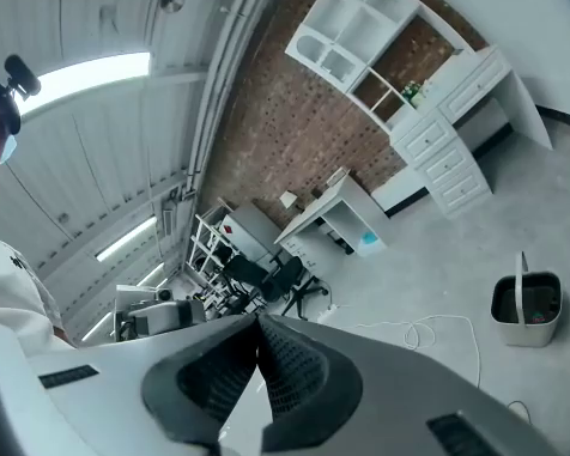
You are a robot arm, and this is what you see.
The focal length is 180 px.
closest between the point at (389, 97) and the point at (256, 220): the point at (389, 97)
the point at (91, 226) → the point at (280, 119) length: 3.03 m
farthest of the point at (341, 103) and the point at (243, 260): the point at (243, 260)
the point at (280, 119) camera depth: 1.94 m
